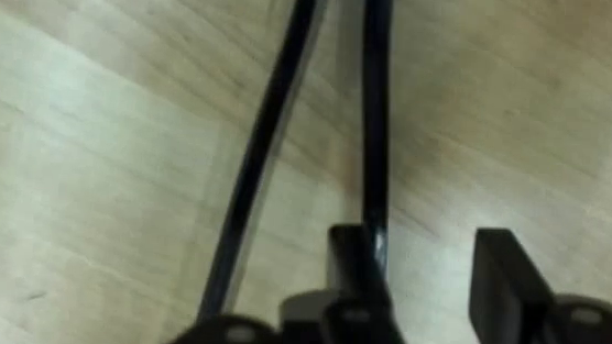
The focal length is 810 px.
[request] What's the z-distance of the leg seen at <375, 113> from the camera?
[reply] Approximately 22.2 centimetres
[request] So how far away from us is the spot at pixel <415, 58> in this picture?
[reply] Approximately 22.2 centimetres
[request] Tell me the distance between the camera and the spot at pixel <91, 85>.
[reply] Approximately 22.1 centimetres
[request] How far would I have to move to get from the spot at pixel <91, 85> to the leg seen at <375, 113> in a straight line?
[reply] Approximately 7.8 centimetres
[request] How far back from the lens is the spot at pixel <422, 73>?
[reply] Approximately 22.2 centimetres
[request] From this vantage point, how far off is the spot at pixel <47, 65>?
[reply] Approximately 22.0 centimetres
[request] Camera-to-spot at pixel <47, 80> range?
[reply] Approximately 22.0 centimetres
